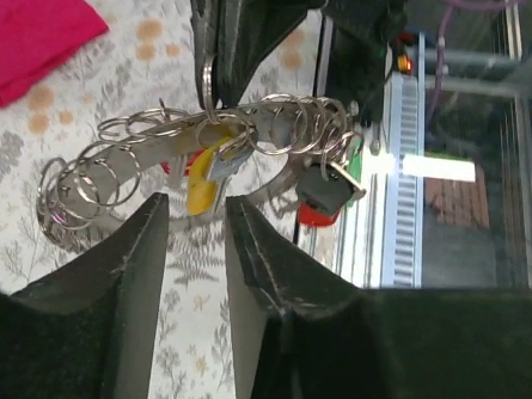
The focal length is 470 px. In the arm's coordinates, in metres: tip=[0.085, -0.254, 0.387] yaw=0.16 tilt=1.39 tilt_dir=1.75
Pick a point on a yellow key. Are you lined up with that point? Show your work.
Yellow key: at (200, 196)
Going straight down, the gripper lands at: (241, 344)
Error right in the image ~ -0.001 m
Error up in the image ~ 0.013 m
Image right, in the arm's axes = (cos(yaw), sin(yaw)) = (cos(0.16), sin(0.16)) = (0.987, 0.159)
Image up, in the arm's axes = (-sin(yaw), cos(yaw)) = (-0.159, 0.987)
Move = error right * image right + error up * image up = -0.001 * (0.987, 0.159) + 0.013 * (-0.159, 0.987) = (-0.003, 0.013) m
Goal = tip + move = (0.085, -0.254) + (-0.003, 0.013) = (0.082, -0.241) m
Distance to move = sqrt((-0.003)**2 + 0.013**2) = 0.013 m
Lined up (within 0.02 m)? 0.013 < 0.02, so yes
